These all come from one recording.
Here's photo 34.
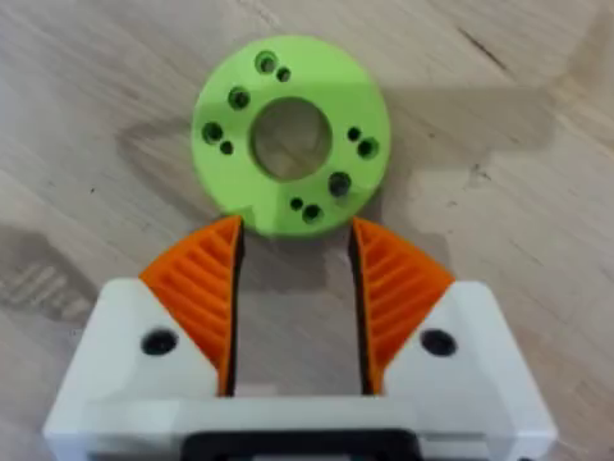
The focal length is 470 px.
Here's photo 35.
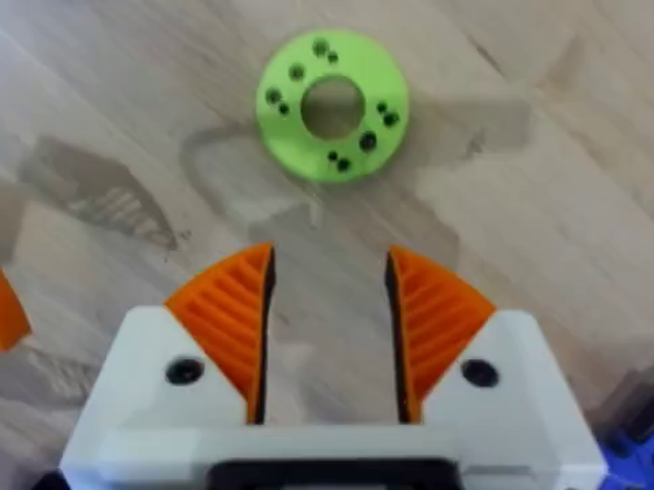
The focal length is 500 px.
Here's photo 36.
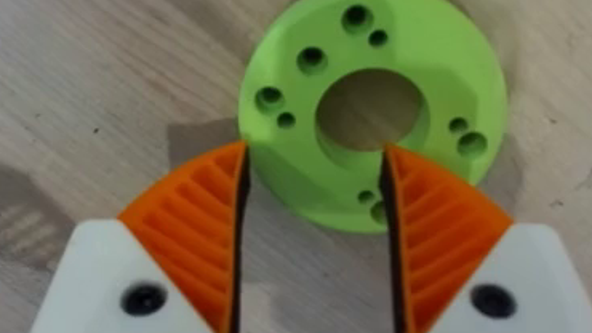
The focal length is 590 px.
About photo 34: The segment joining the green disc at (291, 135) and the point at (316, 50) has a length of 1.6 inches.
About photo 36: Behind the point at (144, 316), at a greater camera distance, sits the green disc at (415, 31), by 1.6 inches.
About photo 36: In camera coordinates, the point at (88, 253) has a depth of 6.1 inches.
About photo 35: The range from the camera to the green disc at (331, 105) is 11.9 inches.
